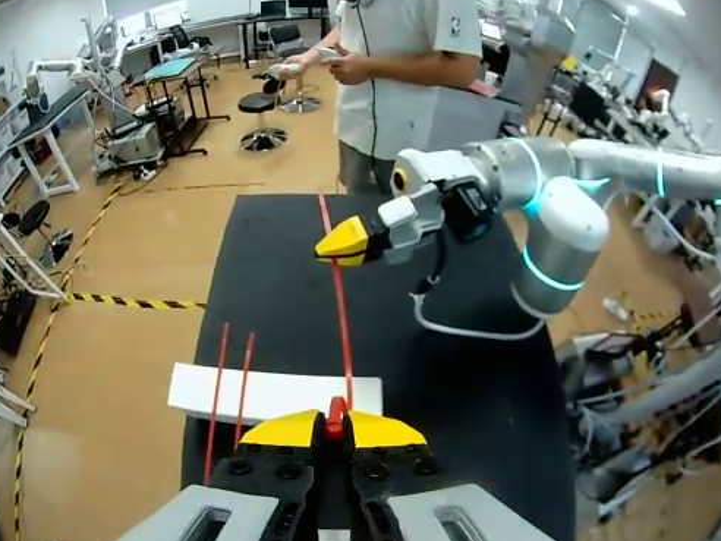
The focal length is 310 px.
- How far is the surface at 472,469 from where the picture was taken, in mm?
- 404 mm
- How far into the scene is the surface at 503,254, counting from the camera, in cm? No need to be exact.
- 68 cm
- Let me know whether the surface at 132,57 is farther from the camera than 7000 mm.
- no
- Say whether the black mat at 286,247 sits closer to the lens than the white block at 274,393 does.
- no
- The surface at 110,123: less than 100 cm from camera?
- no
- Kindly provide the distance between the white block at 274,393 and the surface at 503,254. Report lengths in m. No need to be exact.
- 0.58 m
